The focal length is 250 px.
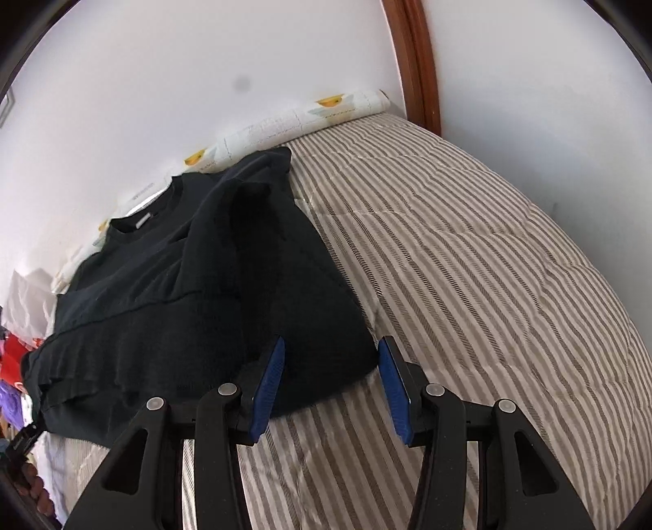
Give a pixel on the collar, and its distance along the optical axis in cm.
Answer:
(143, 220), 32.3 cm

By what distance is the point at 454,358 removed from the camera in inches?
5.10

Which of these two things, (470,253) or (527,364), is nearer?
(527,364)

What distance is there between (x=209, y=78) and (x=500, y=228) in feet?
1.397

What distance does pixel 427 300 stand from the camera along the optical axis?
0.159 m

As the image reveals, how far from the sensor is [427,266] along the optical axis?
174mm

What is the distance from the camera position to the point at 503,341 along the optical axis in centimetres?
12.5

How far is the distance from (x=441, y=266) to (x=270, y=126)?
333mm

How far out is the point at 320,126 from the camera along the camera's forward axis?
1.171 feet

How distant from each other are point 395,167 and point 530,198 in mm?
209

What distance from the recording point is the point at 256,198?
18.0 centimetres

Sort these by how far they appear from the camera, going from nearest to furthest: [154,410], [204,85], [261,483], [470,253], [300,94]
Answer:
[154,410], [261,483], [470,253], [204,85], [300,94]

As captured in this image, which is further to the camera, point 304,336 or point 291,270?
point 291,270

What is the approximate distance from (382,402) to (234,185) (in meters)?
0.175

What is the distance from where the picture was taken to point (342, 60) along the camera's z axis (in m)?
0.292

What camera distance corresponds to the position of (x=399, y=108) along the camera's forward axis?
386mm

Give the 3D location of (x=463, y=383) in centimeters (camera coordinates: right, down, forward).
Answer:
(7.5, 6.0, 11.9)

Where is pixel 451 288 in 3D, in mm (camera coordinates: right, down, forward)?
(83, 8, 158)
